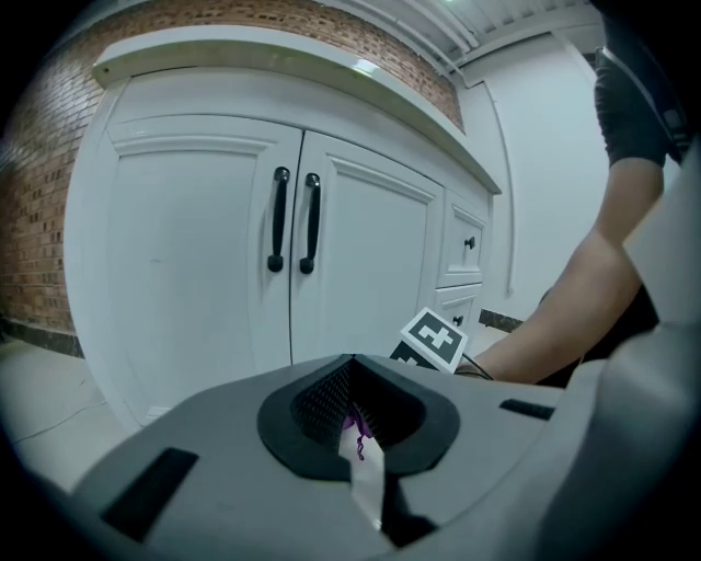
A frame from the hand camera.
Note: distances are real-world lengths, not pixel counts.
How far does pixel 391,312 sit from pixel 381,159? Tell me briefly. Just about 25.5cm.
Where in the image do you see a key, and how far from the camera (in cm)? I can't see the key here.
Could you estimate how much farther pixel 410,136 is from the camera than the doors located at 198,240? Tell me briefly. Around 10.2cm, I think.
